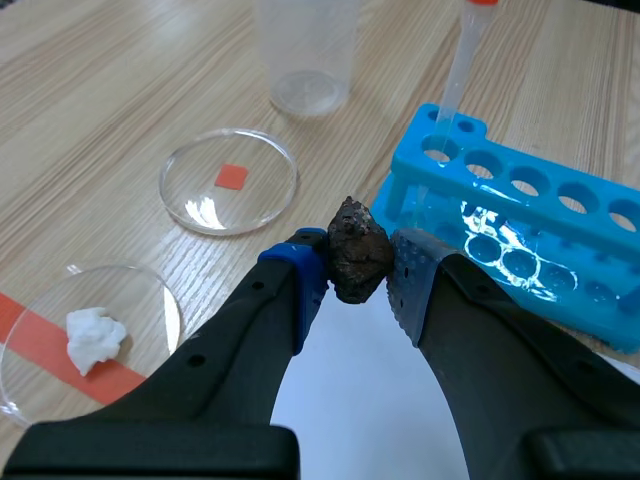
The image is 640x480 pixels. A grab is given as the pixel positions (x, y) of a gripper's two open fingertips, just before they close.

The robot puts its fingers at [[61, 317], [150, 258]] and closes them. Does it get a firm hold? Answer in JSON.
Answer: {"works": false, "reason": "slips"}

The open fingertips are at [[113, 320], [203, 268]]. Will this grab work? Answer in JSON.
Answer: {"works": false, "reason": "finger_hits_object"}

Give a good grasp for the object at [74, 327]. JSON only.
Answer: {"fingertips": [[53, 357], [148, 321]]}

